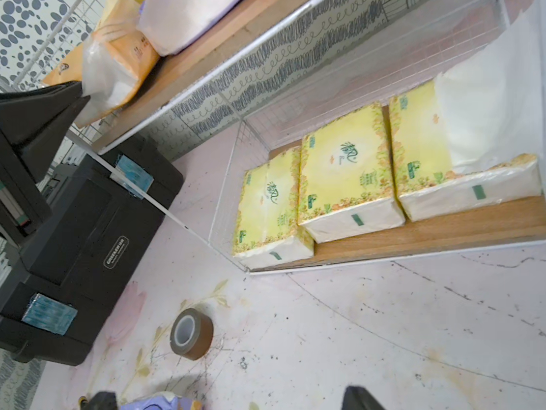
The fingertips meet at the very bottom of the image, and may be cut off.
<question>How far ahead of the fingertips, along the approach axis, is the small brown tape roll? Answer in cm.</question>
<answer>25.7</answer>
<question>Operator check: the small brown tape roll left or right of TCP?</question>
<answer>left</answer>
